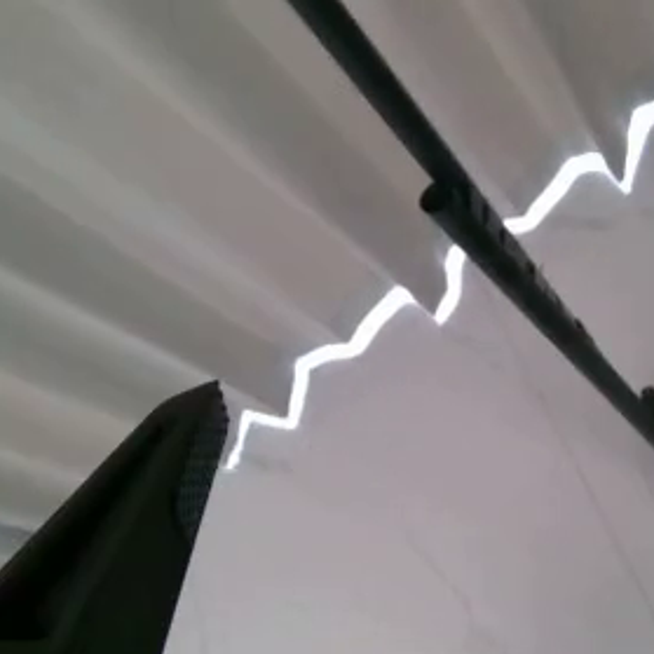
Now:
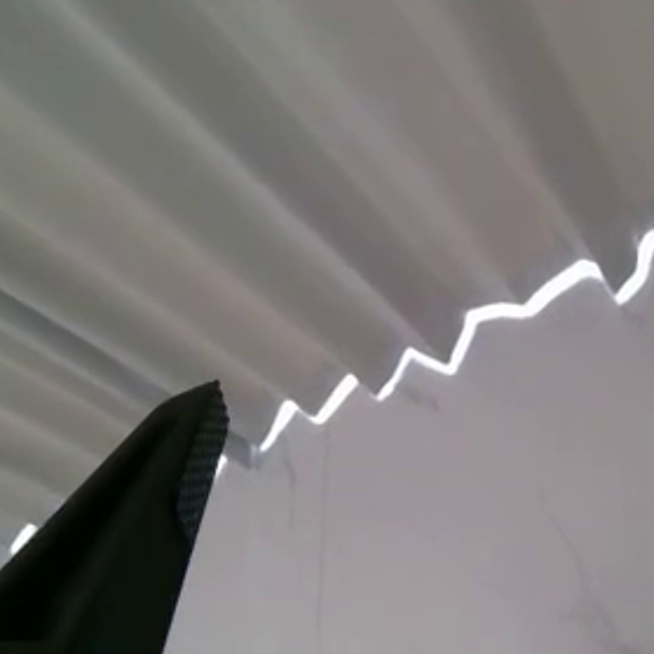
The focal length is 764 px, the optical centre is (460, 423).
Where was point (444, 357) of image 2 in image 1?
[282, 412]
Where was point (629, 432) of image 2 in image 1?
[477, 451]
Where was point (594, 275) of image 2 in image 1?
[409, 301]
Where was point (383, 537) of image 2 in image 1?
[262, 614]
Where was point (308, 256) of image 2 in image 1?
[109, 349]
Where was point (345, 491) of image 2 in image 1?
[214, 574]
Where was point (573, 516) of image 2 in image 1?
[442, 548]
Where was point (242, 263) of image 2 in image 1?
[38, 372]
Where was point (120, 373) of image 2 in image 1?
out of view
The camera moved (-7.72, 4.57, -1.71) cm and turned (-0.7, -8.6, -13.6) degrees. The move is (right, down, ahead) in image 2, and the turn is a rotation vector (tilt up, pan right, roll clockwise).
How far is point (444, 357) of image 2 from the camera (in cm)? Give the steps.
In image 1: (282, 412)
Lens distortion: small
With the camera's turn undone = (282, 412) rotated by (0.7, 8.6, 13.6) degrees = (407, 376)
Shift in x = 407 - 444 = -37 px
Pixels from centre = 407 - 460 = -53 px
Depth = (focal length * move right - pixels from centre * move ahead) / shift = (764 * (-7.72) - (-53) * (-1.71)) / (-37) = (-5898.08 - 90.63) / (-37) = -5988.71 / (-37) = 161.9 cm
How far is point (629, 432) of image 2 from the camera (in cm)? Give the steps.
In image 1: (477, 451)
Lens distortion: small
With the camera's turn undone = (477, 451) rotated by (0.7, 8.6, 13.6) degrees = (586, 459)
Shift in x = 586 - 629 = -43 px
Pixels from centre = 586 - 460 = 126 px
Depth = (focal length * move right - pixels from centre * move ahead) / shift = (764 * (-7.72) - 126 * (-1.71)) / (-43) = (-5898.08 - (-215.46)) / (-43) = -5682.62 / (-43) = 132.2 cm
